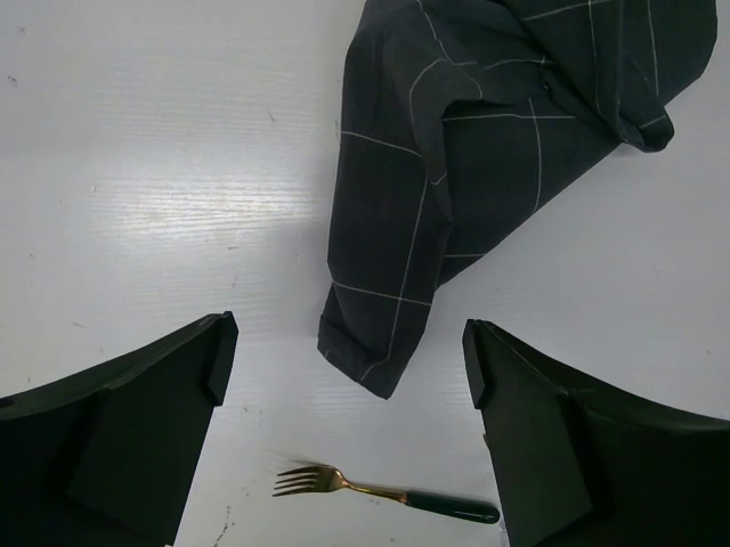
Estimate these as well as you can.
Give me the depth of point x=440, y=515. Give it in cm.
37.7 centimetres.
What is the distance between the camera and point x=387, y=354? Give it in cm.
30.9 centimetres.
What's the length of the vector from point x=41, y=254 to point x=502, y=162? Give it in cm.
32.9 centimetres.
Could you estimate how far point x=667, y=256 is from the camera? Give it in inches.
13.9 inches.
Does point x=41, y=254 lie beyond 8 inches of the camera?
Yes.
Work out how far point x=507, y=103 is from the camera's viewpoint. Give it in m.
0.301 metres.
